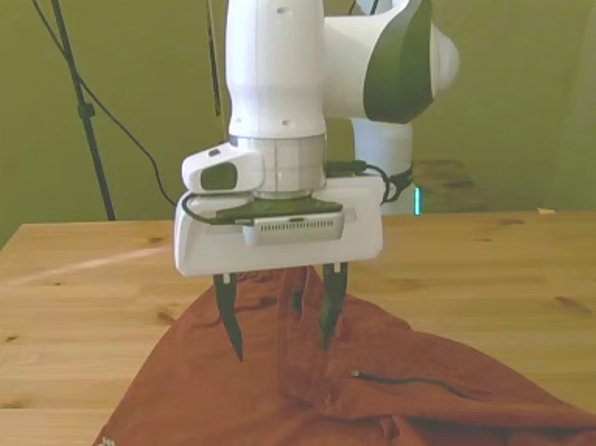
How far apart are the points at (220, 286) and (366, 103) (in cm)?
21.8
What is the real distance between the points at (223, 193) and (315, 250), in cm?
10.6
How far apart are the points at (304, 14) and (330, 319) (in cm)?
28.6
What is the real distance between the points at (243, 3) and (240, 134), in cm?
10.5
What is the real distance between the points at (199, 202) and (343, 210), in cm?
13.5
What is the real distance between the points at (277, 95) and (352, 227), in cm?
14.7
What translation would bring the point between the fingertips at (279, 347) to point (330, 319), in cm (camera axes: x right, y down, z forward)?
5.2, -3.0, -1.1
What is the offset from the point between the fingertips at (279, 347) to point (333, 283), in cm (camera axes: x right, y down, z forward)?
5.4, -6.6, -2.4
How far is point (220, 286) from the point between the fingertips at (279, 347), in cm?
9.7
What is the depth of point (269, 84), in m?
0.492
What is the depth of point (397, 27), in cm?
53.7
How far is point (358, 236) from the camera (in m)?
0.580
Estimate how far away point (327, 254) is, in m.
0.579
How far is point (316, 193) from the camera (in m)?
0.556
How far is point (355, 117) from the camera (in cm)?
58.9
